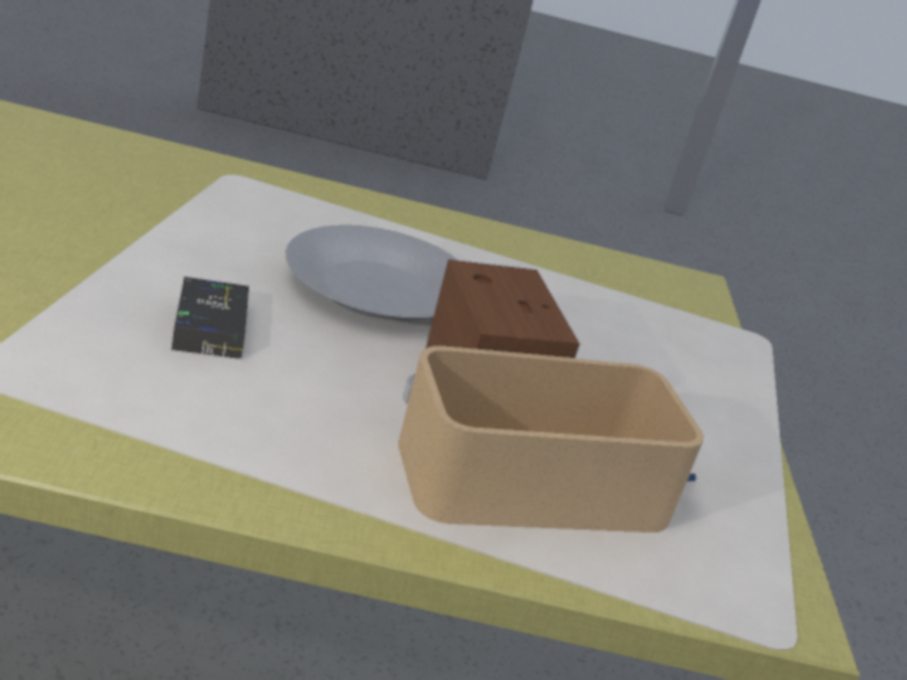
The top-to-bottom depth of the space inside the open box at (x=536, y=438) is 6.4 centimeters.
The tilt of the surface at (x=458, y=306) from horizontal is 90°.
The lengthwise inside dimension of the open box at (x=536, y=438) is 16.6 centimeters.
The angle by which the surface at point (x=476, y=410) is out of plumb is 0°.
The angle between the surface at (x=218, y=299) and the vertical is 90°.
